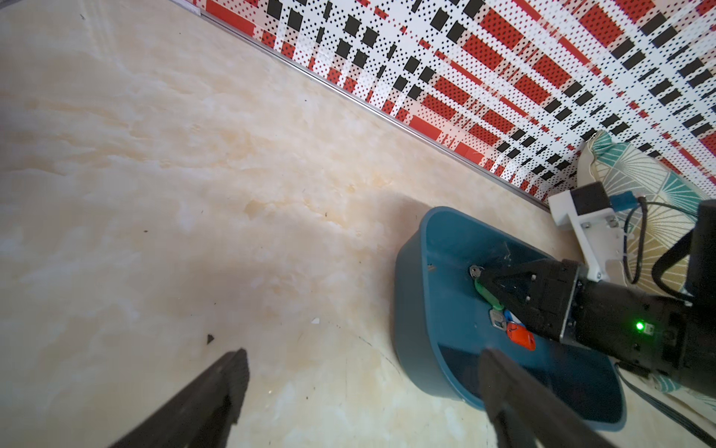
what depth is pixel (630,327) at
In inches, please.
7.6 inches or so.
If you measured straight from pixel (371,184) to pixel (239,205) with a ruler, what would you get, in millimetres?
approx 161 millimetres
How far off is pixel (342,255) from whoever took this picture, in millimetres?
I'd say 255 millimetres.
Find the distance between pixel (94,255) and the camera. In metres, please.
Roughly 0.167 metres.
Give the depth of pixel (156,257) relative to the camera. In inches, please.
Roughly 7.1 inches from the viewpoint.
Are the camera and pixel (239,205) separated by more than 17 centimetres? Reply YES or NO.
YES.
